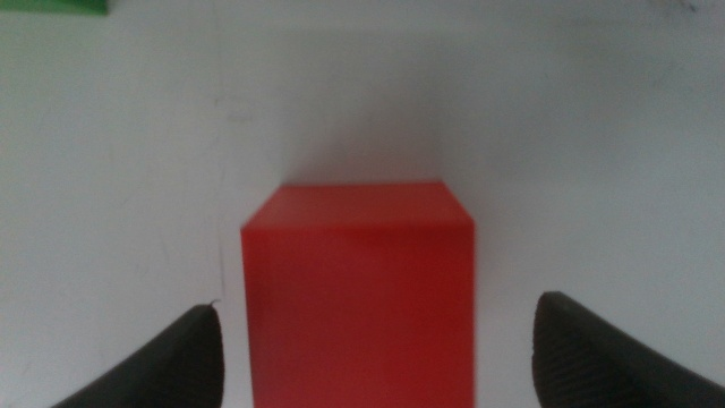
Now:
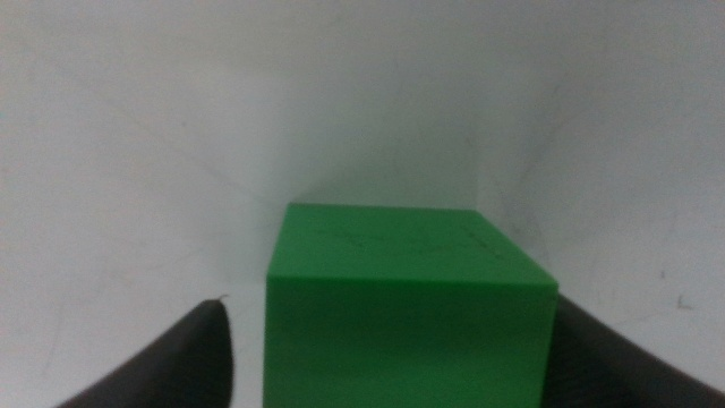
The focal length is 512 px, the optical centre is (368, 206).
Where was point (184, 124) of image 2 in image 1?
out of view
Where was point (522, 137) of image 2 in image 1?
out of view
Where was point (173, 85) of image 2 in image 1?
out of view
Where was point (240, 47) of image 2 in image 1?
out of view
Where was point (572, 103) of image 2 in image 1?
out of view
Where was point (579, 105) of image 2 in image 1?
out of view
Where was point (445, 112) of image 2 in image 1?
out of view
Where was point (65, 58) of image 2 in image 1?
out of view
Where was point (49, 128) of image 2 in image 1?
out of view
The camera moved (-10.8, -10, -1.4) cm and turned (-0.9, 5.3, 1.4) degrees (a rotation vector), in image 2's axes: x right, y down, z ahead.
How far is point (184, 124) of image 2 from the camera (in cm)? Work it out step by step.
Match in image 1: out of view, so can't triangulate
Estimated depth ~ 12.9 cm
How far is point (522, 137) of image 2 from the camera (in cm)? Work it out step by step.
Match in image 1: out of view, so can't triangulate
Estimated depth ~ 13.5 cm
